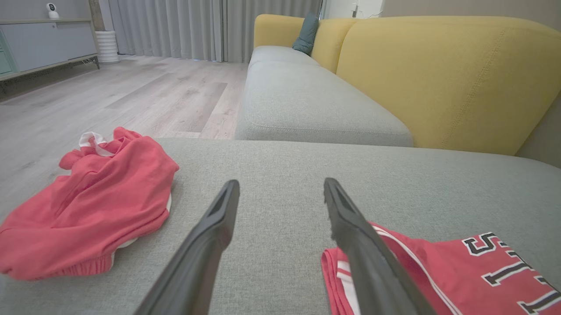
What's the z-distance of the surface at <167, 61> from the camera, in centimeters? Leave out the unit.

308.4

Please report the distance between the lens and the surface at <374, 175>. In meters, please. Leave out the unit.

0.350

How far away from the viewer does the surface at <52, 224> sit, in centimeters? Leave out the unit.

18.5

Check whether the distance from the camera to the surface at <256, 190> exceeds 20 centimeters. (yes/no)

Yes.

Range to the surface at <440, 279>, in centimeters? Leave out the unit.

18.4

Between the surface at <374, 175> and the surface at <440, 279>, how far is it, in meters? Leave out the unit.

0.188

